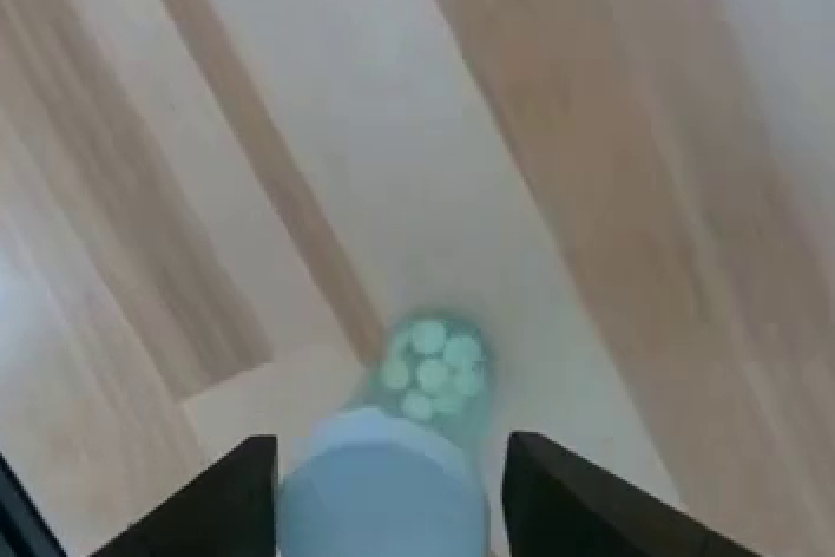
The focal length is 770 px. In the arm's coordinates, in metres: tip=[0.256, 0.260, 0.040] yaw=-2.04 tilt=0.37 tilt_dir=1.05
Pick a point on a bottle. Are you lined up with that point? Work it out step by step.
Bottle: at (388, 499)
Spot straight below the gripper: (393, 466)
Gap right in the picture ≈ 0.004 m
Gap up in the picture ≈ 0.003 m
Picture right, in the arm's axes = (cos(yaw), sin(yaw)) = (cos(-2.04), sin(-2.04)) = (-0.452, -0.892)
Picture up, in the arm's axes = (-sin(yaw), cos(yaw)) = (0.892, -0.452)
Move = gap right × picture right + gap up × picture up = 0.004 × (-0.452, -0.892) + 0.003 × (0.892, -0.452) = (0.001, -0.005) m
Target = tip + move = (0.256, 0.260) + (0.001, -0.005) = (0.257, 0.255) m
Length of the move = √(0.001² + (-0.005)²) = 0.005 m
Lined up (within 0.02 m)? 0.005 < 0.02, so yes
